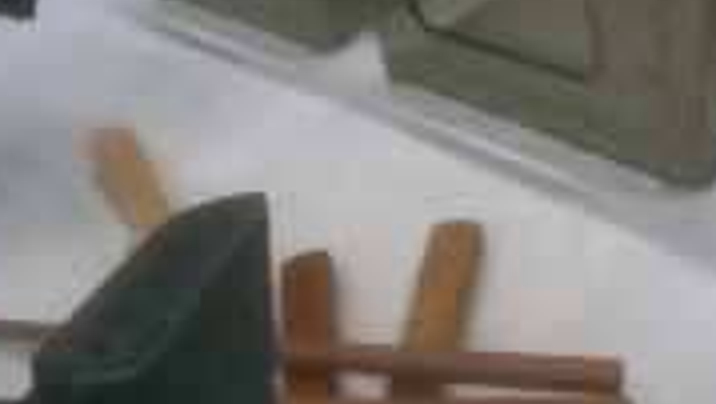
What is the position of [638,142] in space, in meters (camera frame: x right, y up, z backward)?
(0.087, 0.019, -0.262)

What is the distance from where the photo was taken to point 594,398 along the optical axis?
0.20 metres

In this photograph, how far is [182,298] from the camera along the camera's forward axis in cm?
8.0

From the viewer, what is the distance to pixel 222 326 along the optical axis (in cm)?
8.6

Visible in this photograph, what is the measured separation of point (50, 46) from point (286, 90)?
15.7 centimetres

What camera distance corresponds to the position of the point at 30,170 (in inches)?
14.51

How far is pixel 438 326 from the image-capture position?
0.754 ft

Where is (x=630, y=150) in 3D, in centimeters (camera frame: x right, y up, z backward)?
(8.6, 1.7, -26.7)

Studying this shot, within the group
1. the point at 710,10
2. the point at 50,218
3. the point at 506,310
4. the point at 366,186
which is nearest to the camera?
the point at 710,10

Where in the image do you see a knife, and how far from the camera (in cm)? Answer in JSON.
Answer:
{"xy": [310, 394], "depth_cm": 22.3}

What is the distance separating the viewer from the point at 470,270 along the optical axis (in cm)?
24.6

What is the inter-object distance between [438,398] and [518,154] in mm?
107

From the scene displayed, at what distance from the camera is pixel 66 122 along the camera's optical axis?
15.49 inches

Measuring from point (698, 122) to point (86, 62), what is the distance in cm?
29.9

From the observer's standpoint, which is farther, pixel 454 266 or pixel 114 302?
pixel 454 266

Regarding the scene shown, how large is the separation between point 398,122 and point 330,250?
7.1cm

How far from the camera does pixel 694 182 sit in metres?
0.26
